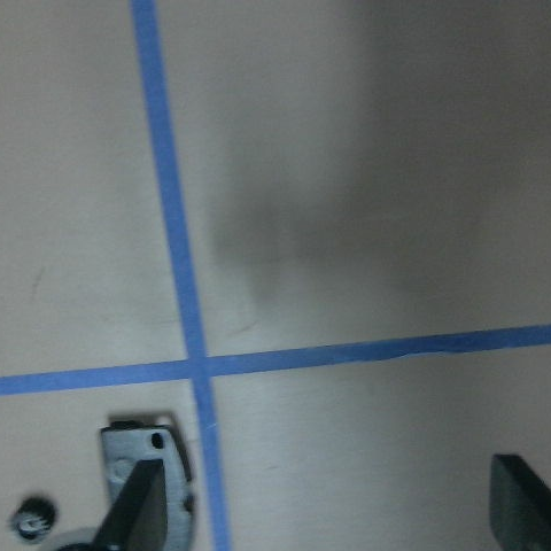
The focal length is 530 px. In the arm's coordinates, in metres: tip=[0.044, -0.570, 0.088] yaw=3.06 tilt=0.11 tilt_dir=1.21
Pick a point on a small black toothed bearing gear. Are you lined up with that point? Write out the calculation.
Small black toothed bearing gear: pixel (33, 519)
Spot straight below the gripper: (316, 352)
Offset right in the picture ≈ -0.147 m
Offset up in the picture ≈ -0.088 m
Picture right, in the arm's axes = (cos(yaw), sin(yaw)) = (cos(3.06), sin(3.06)) = (-0.997, 0.082)
Picture up, in the arm's axes = (-sin(yaw), cos(yaw)) = (-0.082, -0.997)
Move = offset right × picture right + offset up × picture up = -0.147 × (-0.997, 0.082) + (-0.088) × (-0.082, -0.997) = (0.154, 0.076) m
Goal = tip + move = (0.044, -0.570) + (0.154, 0.076) = (0.198, -0.494) m
Length of the move = √(0.154² + 0.076²) = 0.172 m
Lined up (within 0.02 m)? 0.172 ≥ 0.02, so no
